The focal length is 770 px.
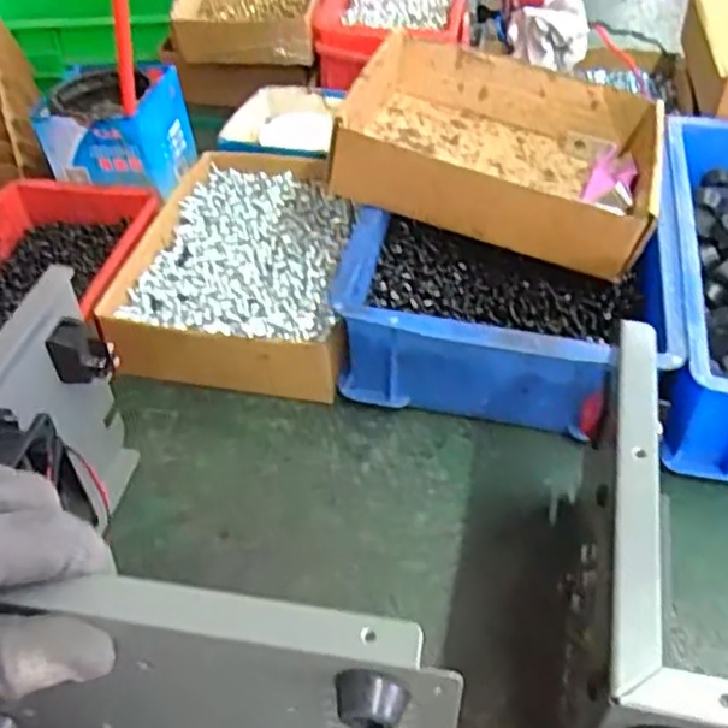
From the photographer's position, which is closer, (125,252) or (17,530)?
(17,530)

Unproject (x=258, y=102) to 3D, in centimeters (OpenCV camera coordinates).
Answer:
(-10.2, -25.0, 74.3)

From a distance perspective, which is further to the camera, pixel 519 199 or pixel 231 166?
pixel 231 166

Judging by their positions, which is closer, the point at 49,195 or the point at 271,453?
the point at 271,453

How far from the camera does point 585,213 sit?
47.7cm

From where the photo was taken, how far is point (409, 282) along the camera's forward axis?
1.751ft

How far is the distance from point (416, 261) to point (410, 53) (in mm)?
189

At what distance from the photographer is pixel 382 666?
0.810 feet

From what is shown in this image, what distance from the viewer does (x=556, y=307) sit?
52.9 centimetres

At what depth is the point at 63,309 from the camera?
406 mm

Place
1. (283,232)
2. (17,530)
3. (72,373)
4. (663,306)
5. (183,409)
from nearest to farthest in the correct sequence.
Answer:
(17,530), (72,373), (663,306), (183,409), (283,232)

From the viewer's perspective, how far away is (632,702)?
23.7cm

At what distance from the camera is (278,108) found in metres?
0.75

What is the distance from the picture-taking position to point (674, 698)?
9.30 inches

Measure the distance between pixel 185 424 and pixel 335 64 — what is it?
1.365 ft

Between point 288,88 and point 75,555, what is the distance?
58.4cm

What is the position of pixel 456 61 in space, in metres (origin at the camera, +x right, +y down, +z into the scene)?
(0.075, -0.244, 0.625)

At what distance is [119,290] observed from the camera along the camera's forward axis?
535 mm

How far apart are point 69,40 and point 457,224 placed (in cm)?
70.1

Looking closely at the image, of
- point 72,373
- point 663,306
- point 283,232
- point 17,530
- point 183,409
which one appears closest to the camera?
point 17,530

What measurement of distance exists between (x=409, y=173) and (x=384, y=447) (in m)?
0.17

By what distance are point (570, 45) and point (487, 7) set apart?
0.465ft

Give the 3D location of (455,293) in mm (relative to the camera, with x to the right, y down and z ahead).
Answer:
(64, -49, 539)
